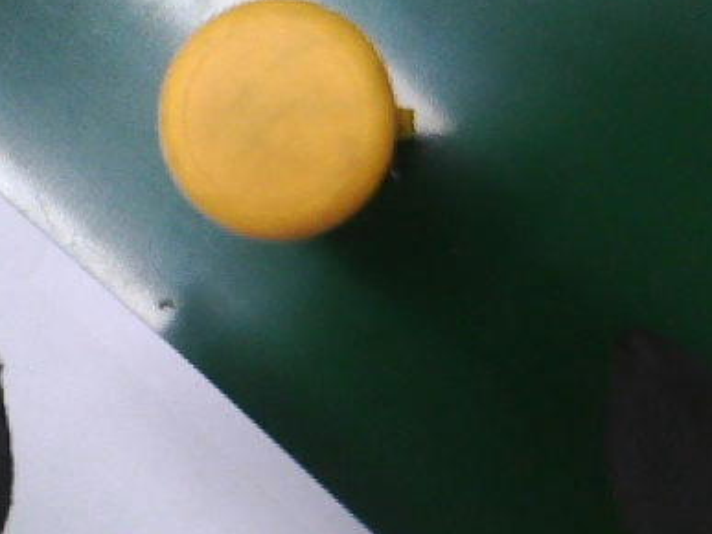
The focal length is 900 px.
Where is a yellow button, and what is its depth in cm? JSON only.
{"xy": [278, 118], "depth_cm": 9.9}
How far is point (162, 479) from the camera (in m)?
0.29
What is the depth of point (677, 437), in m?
0.10
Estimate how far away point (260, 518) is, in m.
0.29
